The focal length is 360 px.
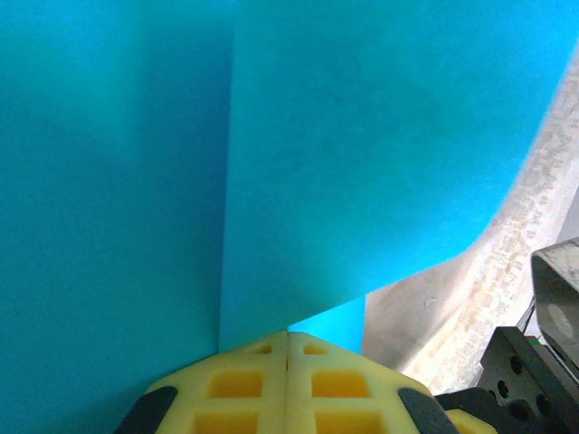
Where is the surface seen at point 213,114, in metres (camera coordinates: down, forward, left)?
(-0.019, 0.065, 0.013)

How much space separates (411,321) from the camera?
0.165 m

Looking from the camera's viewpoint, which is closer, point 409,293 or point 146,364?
point 146,364

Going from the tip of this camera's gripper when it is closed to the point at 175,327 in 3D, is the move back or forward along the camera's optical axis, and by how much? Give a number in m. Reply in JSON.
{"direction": "back", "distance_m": 0.026}

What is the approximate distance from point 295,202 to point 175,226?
0.029 meters

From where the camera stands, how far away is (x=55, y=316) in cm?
5.5

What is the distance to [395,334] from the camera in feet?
0.509

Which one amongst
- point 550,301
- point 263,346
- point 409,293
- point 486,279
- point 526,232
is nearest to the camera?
point 263,346

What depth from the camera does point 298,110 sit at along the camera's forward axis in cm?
7.6

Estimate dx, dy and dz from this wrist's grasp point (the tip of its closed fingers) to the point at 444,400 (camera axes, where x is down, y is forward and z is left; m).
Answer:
(0.032, 0.035, -0.058)

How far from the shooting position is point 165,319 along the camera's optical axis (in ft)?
0.217

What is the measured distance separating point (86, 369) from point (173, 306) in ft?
0.056

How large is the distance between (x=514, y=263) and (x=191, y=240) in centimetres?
33.2

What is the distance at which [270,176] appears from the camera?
76 millimetres

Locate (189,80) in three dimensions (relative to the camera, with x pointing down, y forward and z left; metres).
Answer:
(-0.024, 0.060, 0.016)

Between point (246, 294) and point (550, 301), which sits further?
point (550, 301)

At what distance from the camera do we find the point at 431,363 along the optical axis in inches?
8.69

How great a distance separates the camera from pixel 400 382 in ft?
0.218

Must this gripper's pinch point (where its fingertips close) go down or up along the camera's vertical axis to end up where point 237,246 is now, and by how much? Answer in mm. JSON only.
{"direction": "up", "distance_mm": 29}

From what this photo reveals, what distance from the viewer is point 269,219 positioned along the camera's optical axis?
0.078 m

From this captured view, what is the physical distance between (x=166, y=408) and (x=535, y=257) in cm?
10.1

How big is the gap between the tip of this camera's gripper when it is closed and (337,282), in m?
0.023

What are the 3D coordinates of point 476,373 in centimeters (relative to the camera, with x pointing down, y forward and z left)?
(16.2, 37.1, -20.3)

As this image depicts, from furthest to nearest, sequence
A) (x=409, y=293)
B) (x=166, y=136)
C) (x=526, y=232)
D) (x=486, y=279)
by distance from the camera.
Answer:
(x=526, y=232)
(x=486, y=279)
(x=409, y=293)
(x=166, y=136)

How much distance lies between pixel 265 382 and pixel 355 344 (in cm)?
6.3
